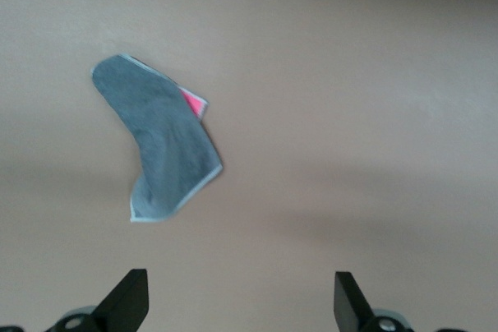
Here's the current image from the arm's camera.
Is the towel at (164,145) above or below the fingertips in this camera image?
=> above
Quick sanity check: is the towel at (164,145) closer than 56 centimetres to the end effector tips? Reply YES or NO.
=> YES
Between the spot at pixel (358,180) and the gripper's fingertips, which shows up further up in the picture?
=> the spot at pixel (358,180)
